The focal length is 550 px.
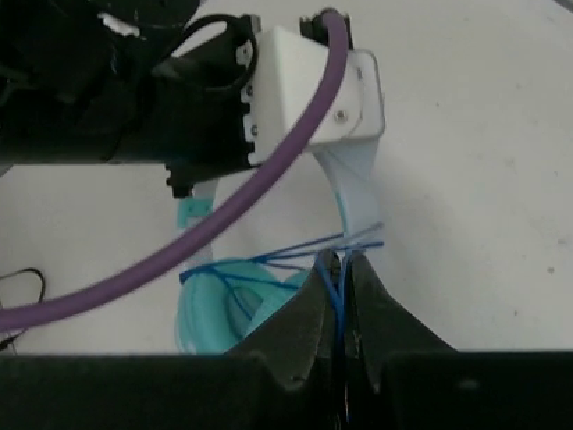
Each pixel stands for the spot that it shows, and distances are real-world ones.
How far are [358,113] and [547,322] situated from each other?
0.978 feet

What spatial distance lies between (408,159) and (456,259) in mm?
114

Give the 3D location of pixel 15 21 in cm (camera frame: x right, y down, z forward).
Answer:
(-9.2, -6.6, 19.3)

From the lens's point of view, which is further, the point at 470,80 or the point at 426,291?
the point at 470,80

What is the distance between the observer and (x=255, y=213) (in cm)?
59.1

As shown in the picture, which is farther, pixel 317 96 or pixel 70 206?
pixel 70 206

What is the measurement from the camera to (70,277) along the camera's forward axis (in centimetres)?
66.7

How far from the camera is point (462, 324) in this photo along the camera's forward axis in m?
0.46

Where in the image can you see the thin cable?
[266, 258]

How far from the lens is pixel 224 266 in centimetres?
37.5

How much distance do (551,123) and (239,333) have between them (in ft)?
1.13

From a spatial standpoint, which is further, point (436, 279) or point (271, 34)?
point (436, 279)

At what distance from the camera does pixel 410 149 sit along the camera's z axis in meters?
0.54

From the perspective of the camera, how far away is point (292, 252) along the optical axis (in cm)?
55.2

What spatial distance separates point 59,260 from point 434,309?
0.45m

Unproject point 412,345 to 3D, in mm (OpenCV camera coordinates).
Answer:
(19, 20, 82)

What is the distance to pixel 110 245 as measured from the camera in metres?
0.66

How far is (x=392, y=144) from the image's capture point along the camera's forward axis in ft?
1.80
